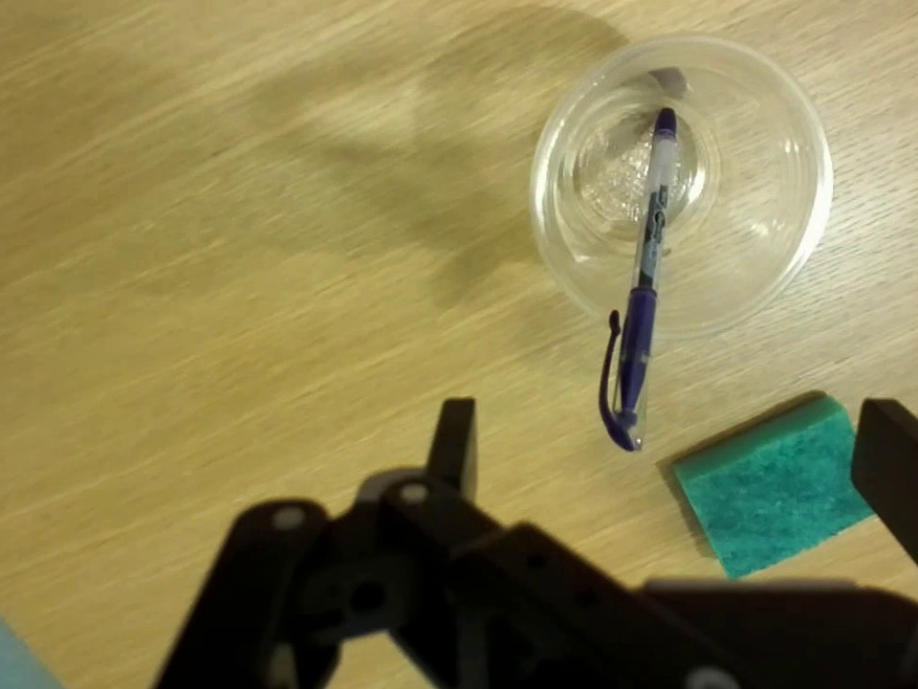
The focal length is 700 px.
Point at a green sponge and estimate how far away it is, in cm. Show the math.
Location: (775, 499)
Endpoints: (751, 425), (811, 546)
Apparent span = √((811 − 751)² + (546 − 425)²) = 135 px
Physical span ≈ 6.7 cm
Distance = focal length × physical span ÷ apparent span = 700 × 6.7 ÷ 135 = 34.7 cm
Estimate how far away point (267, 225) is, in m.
0.28
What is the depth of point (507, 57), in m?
0.27
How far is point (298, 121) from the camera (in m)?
0.27
